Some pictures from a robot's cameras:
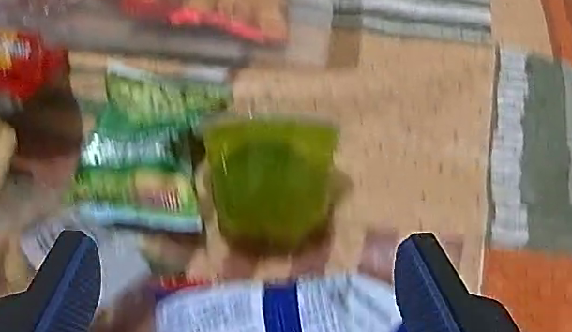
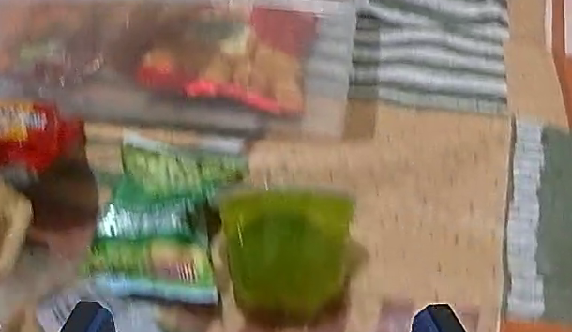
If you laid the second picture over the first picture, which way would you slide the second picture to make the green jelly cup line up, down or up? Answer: Up
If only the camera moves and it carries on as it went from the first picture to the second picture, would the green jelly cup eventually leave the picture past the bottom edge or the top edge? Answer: The bottom edge
